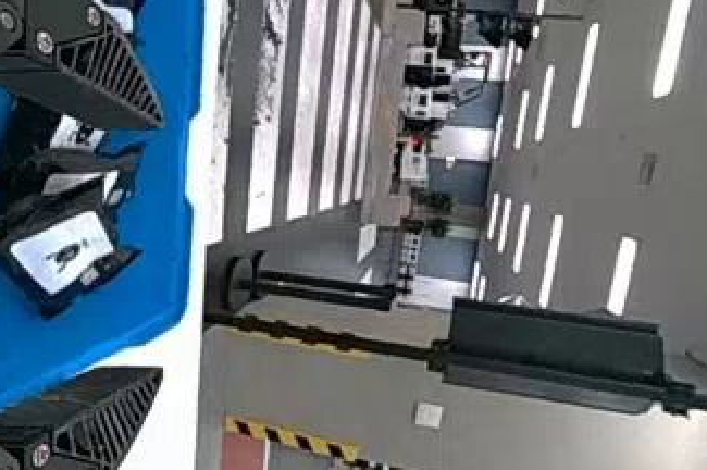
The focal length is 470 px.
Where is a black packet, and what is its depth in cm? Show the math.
Position in the image: (51, 238)
Edge pixels: (11, 276), (105, 213)
Span in pixels = √((105 - 11)² + (276 - 213)²) = 113 px
Real span ≈ 7.4 cm
Distance = focal length × real span / span in pixels = 470 × 7.4 / 113 = 30.8 cm
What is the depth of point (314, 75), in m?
3.61
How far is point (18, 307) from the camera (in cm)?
36.2
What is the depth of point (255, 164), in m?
2.74
